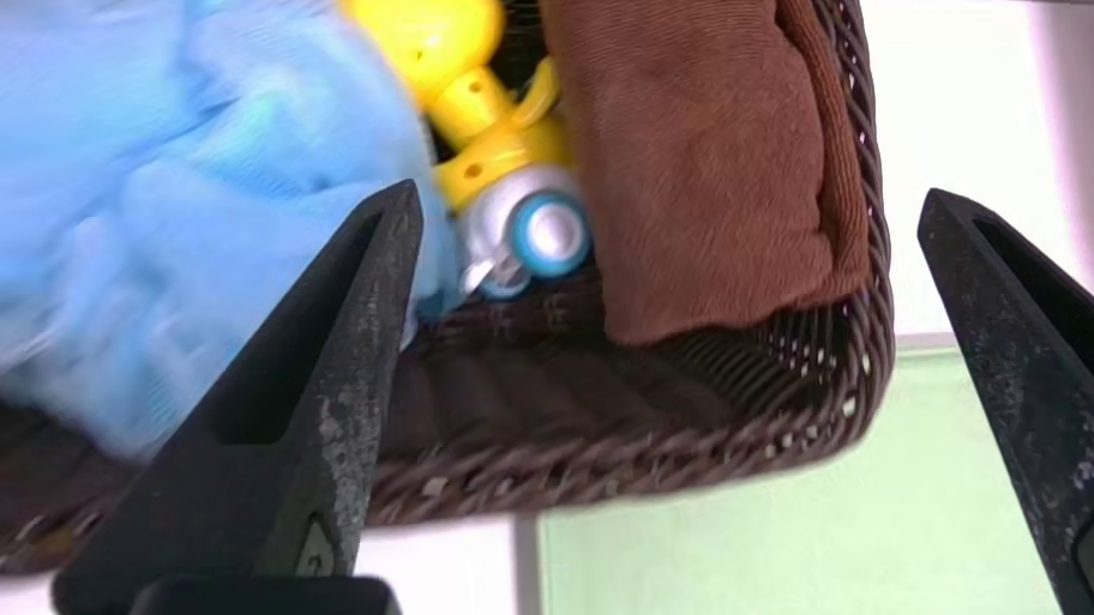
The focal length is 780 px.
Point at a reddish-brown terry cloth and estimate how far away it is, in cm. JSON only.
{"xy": [686, 42], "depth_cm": 21.9}
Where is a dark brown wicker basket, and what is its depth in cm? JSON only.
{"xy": [547, 420], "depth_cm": 21.5}
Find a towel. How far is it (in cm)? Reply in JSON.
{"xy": [126, 126], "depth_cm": 17.4}
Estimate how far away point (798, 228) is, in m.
0.216
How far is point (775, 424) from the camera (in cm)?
21.1
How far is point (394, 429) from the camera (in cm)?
20.8
